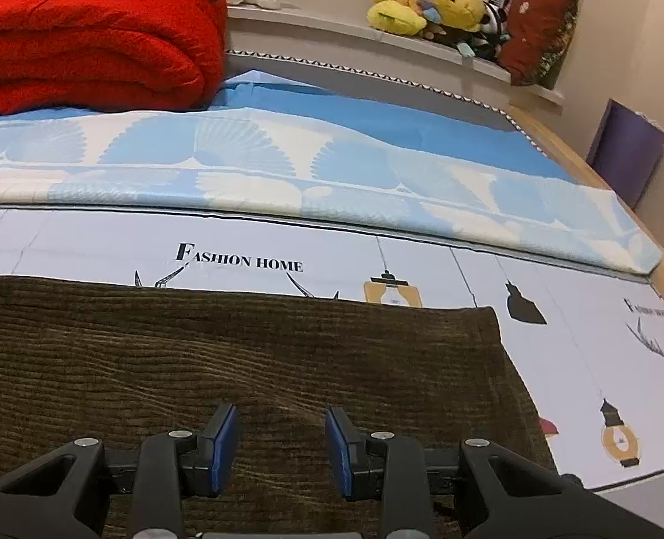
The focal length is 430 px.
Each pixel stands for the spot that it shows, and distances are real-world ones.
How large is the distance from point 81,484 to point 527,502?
8.1 centimetres

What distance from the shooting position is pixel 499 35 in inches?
44.43

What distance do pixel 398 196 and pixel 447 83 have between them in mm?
743

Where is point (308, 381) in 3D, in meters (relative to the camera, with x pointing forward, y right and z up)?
(0.308, -0.017, -0.082)

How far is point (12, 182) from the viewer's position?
0.430m

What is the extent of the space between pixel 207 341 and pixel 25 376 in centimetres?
14.3

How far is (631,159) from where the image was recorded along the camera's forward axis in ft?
3.081

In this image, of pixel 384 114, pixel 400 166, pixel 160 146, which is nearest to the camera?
pixel 160 146

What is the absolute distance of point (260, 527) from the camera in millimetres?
217

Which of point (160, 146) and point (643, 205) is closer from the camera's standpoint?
point (160, 146)

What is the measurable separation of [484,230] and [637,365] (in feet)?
0.893

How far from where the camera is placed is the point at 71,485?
0.060m

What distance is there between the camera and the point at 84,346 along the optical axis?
27.3 centimetres

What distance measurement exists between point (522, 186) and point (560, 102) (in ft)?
2.146

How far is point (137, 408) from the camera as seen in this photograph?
254 millimetres

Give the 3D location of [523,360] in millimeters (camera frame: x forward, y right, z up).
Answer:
(392, 192, -84)

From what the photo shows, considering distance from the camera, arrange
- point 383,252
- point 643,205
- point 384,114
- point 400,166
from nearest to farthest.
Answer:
1. point 383,252
2. point 400,166
3. point 384,114
4. point 643,205

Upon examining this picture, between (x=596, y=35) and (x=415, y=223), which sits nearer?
(x=415, y=223)

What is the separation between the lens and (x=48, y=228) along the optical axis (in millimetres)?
390

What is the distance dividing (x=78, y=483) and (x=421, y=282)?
41.0 centimetres

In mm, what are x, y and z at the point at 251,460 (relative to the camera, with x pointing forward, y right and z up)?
(250, -50, -121)

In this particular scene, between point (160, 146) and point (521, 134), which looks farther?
point (521, 134)

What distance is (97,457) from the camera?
7.3 centimetres
